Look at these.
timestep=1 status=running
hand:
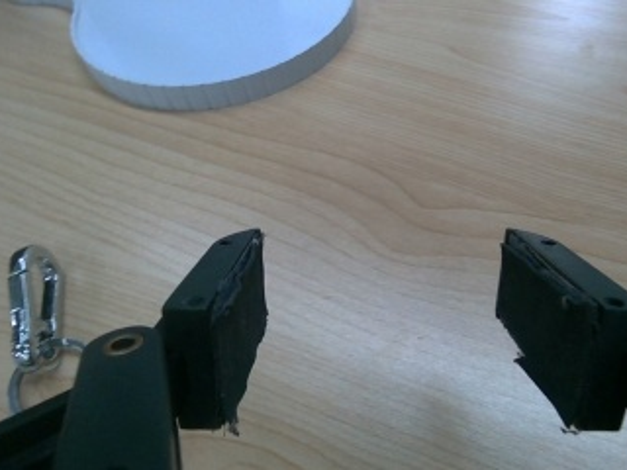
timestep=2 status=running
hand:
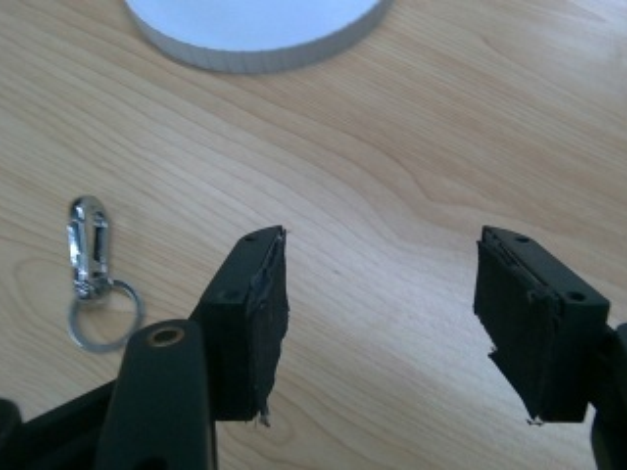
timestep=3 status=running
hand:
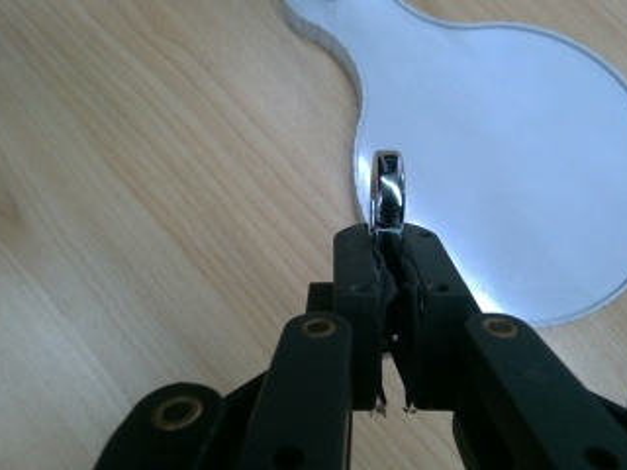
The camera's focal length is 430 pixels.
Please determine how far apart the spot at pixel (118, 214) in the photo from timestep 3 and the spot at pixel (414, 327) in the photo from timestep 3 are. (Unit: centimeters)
Looks like 20.1 centimeters.

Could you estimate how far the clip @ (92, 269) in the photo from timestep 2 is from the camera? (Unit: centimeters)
18.7 centimeters.

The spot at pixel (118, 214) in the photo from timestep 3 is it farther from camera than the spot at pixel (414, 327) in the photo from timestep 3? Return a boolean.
true

